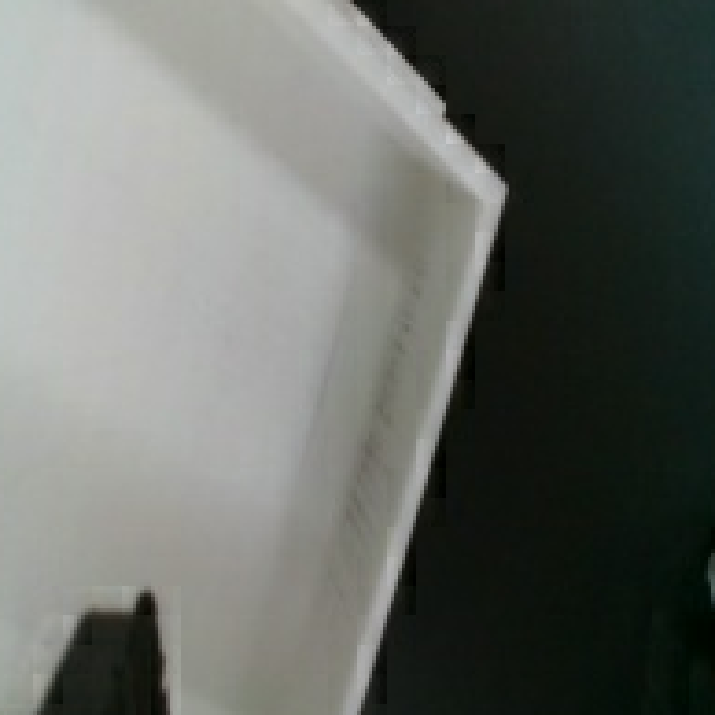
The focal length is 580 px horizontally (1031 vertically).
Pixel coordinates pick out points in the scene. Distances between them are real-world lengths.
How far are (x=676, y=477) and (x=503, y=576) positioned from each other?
12.3 cm

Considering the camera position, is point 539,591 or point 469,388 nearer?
point 469,388

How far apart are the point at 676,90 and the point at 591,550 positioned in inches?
5.77

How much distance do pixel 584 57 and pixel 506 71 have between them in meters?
0.044

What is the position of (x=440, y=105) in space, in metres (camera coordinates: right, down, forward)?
(0.035, -0.060, 0.246)

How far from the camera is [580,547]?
1.070 feet

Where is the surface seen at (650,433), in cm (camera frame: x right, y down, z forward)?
(16.8, 2.4, 33.4)

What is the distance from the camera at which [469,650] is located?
0.307 m

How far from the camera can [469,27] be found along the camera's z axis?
252 mm

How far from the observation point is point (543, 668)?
330 mm

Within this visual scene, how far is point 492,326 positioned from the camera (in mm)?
280

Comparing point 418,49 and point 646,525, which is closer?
point 418,49

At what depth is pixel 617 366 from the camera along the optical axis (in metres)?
0.316

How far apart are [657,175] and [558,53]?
7.7 centimetres

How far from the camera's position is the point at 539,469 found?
12.05 inches

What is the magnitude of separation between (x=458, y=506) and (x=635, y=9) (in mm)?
163

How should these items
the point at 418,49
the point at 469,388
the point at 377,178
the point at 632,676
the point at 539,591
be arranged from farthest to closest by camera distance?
the point at 632,676 → the point at 539,591 → the point at 469,388 → the point at 418,49 → the point at 377,178

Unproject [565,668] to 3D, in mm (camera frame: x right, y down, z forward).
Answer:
(120, 101, 337)

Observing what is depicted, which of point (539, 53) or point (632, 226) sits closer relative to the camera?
point (539, 53)

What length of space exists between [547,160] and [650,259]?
7.9cm

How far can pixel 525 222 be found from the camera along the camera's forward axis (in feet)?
0.914

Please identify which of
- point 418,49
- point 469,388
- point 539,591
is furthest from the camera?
point 539,591

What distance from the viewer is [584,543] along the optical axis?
1.072 feet
